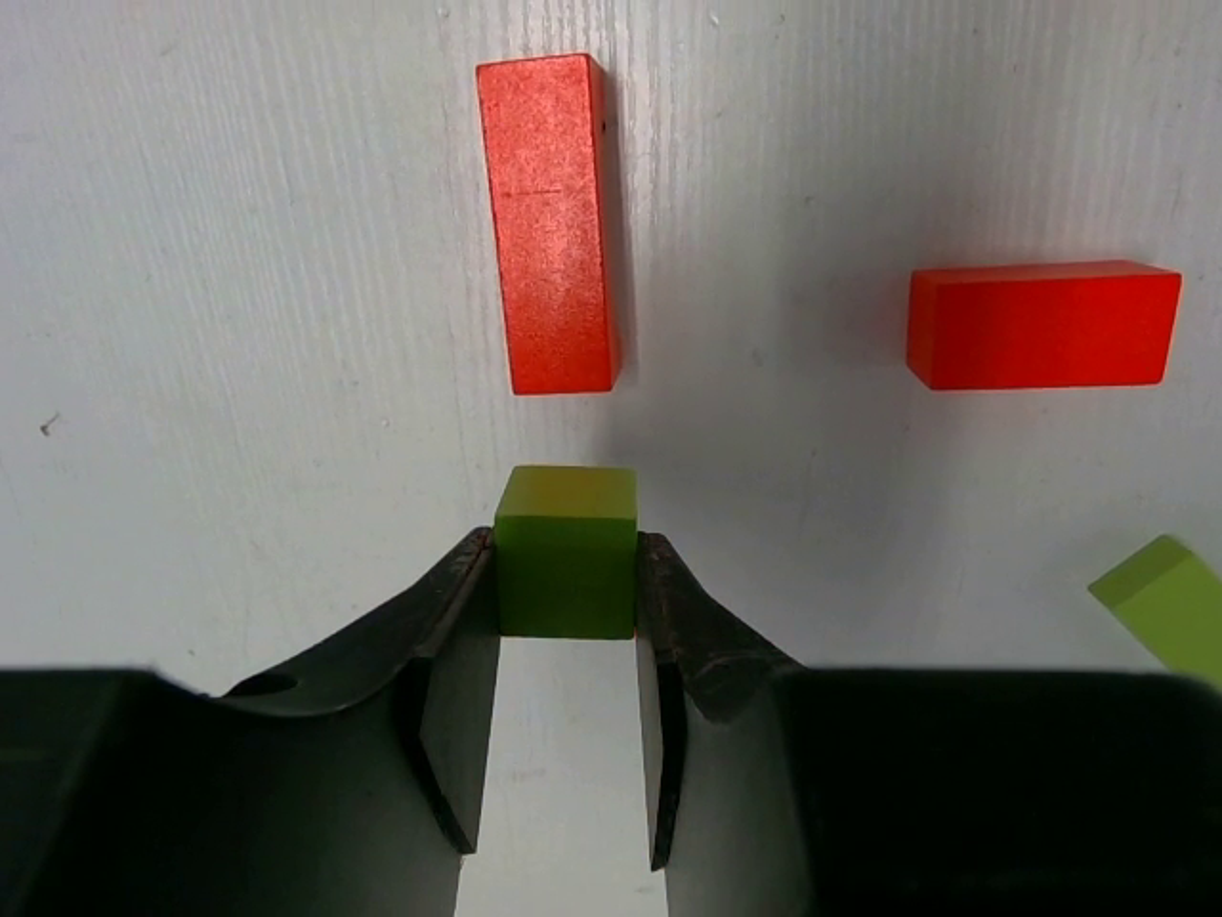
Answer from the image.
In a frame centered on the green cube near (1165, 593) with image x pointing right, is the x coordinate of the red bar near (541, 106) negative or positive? Negative
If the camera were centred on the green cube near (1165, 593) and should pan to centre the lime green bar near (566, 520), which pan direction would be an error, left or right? Right
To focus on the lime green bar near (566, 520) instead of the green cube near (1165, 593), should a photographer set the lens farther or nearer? Nearer
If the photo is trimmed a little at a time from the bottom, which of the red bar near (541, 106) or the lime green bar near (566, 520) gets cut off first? The lime green bar
